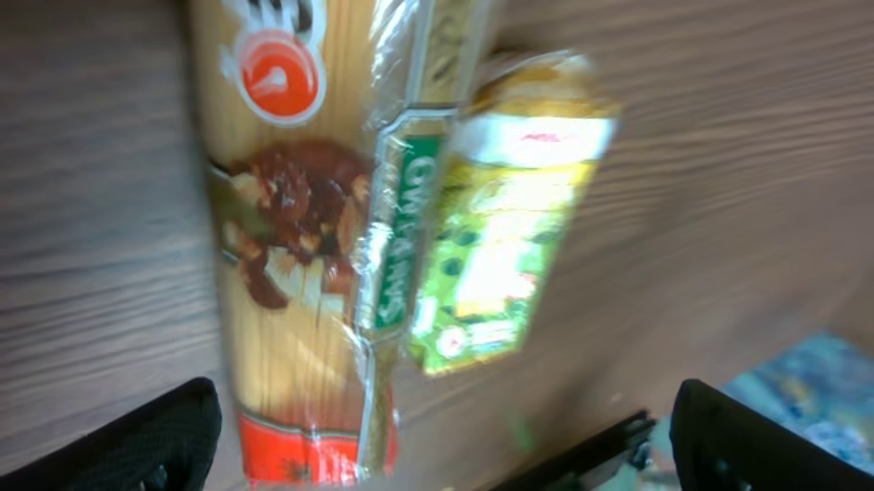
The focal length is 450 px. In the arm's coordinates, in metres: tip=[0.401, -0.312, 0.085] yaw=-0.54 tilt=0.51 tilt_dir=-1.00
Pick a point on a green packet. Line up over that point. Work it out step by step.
Green packet: pixel (529, 145)
Going straight down, the gripper lands at: (367, 280)
Error right in the picture ~ 0.061 m
Error up in the picture ~ 0.023 m
Picture right, in the arm's axes = (cos(yaw), sin(yaw)) = (cos(-0.54), sin(-0.54)) = (0.858, -0.514)
Picture up, in the arm's axes = (-sin(yaw), cos(yaw)) = (0.514, 0.858)
Move = error right * picture right + error up * picture up = 0.061 * (0.858, -0.514) + 0.023 * (0.514, 0.858) = (0.064, -0.012) m
Goal = tip + move = (0.401, -0.312) + (0.064, -0.012) = (0.465, -0.324) m
Length of the move = sqrt(0.064**2 + (-0.012)**2) = 0.065 m
Lined up before the move (within 0.02 m)? 0.065 >= 0.02, so no
